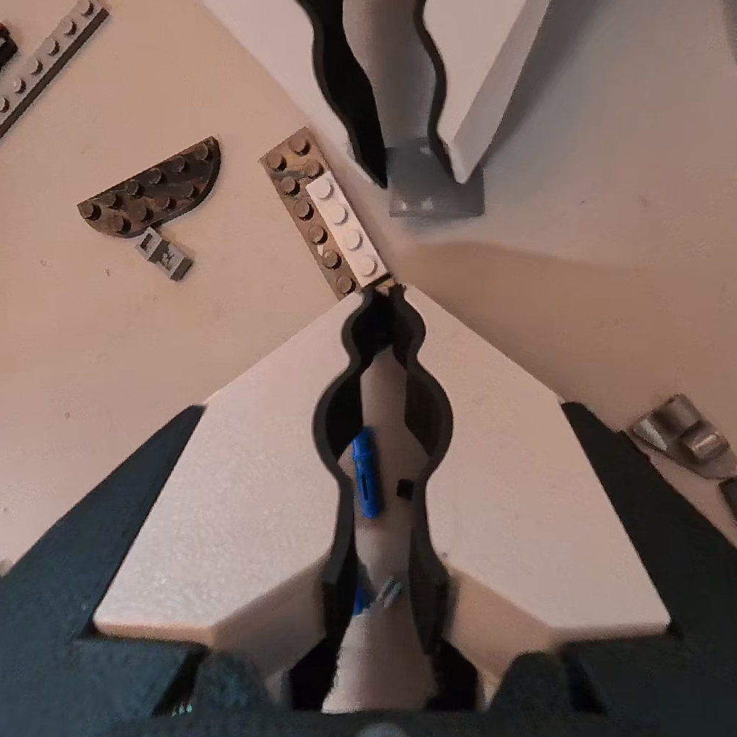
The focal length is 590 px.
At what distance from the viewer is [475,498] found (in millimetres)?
79

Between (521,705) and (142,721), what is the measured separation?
0.114 feet

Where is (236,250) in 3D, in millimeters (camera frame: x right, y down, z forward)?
(-38, -34, 169)

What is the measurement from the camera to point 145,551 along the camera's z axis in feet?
0.24

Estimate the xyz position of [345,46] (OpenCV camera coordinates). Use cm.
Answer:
(-0.5, -6.7, 12.0)

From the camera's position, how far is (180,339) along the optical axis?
17.3 centimetres

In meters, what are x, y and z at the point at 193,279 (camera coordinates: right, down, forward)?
(-0.051, -0.026, 0.172)

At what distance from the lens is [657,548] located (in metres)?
0.07

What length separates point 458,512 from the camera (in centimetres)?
7.7

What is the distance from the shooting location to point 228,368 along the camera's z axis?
0.17 m

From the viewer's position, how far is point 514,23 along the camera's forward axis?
9.6cm

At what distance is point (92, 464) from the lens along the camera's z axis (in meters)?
0.18

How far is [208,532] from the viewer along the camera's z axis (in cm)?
7.5
